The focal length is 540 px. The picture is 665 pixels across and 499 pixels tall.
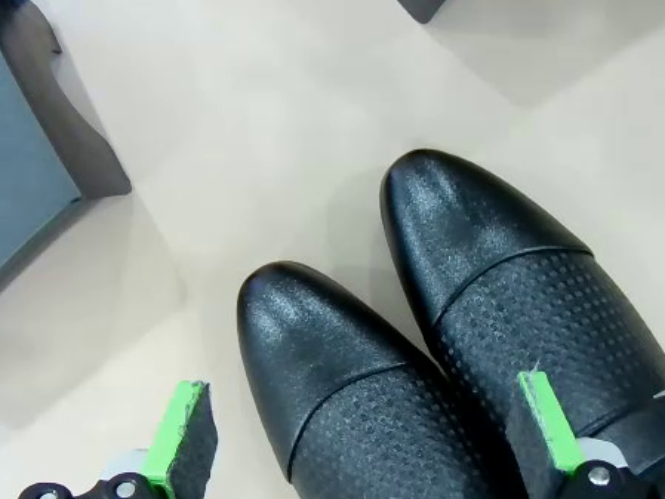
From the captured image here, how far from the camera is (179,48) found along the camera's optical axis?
11.21 inches

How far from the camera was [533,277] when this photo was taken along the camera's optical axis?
19.3 centimetres

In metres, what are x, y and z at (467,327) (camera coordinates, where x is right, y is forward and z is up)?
(0.050, 0.196, -0.030)

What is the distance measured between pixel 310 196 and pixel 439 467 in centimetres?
14.2

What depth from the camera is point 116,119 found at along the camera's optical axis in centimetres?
28.6

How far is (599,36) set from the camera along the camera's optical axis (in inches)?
9.75

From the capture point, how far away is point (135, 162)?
0.280 m

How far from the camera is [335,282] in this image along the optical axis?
234 mm

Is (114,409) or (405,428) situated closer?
(405,428)

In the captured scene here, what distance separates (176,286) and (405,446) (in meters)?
0.144

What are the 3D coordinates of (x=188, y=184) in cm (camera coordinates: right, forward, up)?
(-7.5, 27.3, 3.4)

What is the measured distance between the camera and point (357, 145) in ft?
0.857

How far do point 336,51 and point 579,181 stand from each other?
14.1cm

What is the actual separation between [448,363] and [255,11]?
0.214 metres

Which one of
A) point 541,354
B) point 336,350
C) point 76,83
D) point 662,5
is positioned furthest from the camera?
point 76,83

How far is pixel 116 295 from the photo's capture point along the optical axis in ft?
0.897

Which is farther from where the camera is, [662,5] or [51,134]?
[662,5]

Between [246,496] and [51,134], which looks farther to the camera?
[246,496]

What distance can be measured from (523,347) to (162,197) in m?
0.194

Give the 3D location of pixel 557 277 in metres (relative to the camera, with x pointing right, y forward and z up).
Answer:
(0.086, 0.193, -0.011)

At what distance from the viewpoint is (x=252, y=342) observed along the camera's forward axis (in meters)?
0.223

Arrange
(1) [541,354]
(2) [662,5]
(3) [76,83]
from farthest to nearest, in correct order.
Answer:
(3) [76,83] → (2) [662,5] → (1) [541,354]
